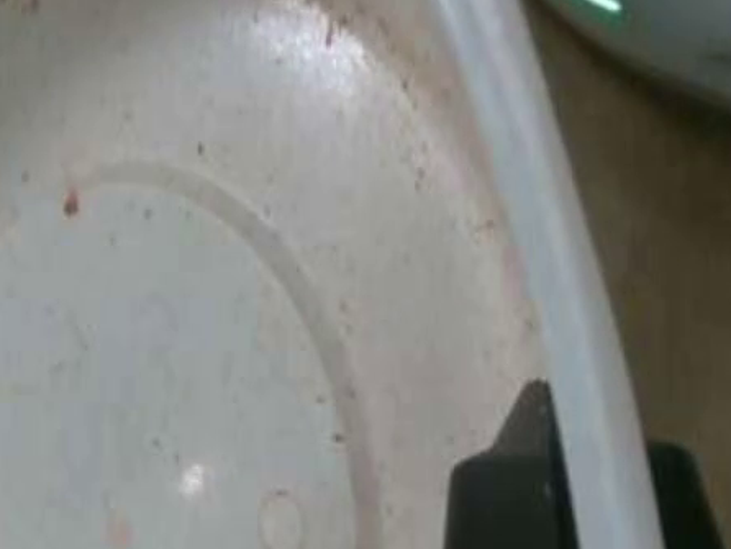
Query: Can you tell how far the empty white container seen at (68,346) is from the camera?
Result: 8.0 in
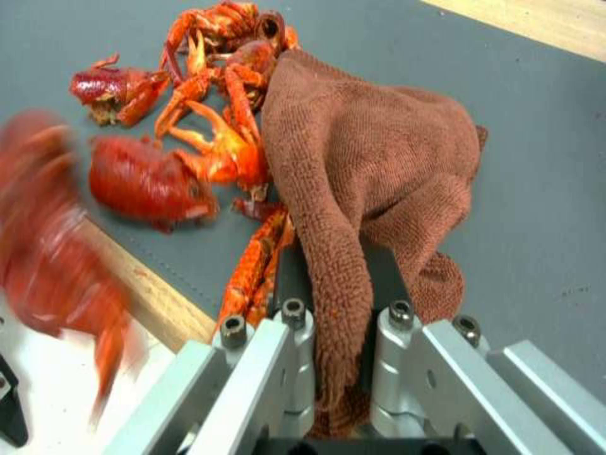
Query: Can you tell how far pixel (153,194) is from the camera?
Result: 5.6 in
